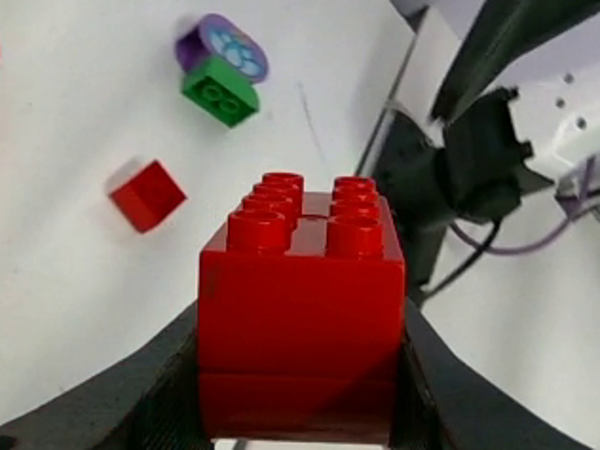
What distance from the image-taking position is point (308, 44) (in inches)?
25.75

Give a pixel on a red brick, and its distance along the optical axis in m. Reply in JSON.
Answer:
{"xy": [300, 272], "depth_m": 0.111}

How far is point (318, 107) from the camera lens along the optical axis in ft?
2.073

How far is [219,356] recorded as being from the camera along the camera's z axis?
0.376ft

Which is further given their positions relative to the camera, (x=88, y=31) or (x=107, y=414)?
(x=88, y=31)

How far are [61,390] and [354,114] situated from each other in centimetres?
37.2

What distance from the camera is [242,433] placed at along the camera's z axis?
0.391ft

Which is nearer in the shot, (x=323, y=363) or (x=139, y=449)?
(x=139, y=449)

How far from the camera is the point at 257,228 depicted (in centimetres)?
11.3

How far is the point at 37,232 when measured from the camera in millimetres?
415

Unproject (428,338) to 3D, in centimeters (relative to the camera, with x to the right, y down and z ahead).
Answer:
(2.1, 1.8, 11.9)

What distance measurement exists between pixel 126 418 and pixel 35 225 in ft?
1.163

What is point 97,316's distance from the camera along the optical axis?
16.68 inches

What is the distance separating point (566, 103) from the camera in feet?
1.662

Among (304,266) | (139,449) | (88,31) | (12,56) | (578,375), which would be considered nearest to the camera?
(139,449)

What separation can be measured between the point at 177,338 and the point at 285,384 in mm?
19

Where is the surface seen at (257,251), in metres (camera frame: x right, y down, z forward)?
(-0.006, 0.004, 0.112)

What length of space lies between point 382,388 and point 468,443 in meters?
0.037
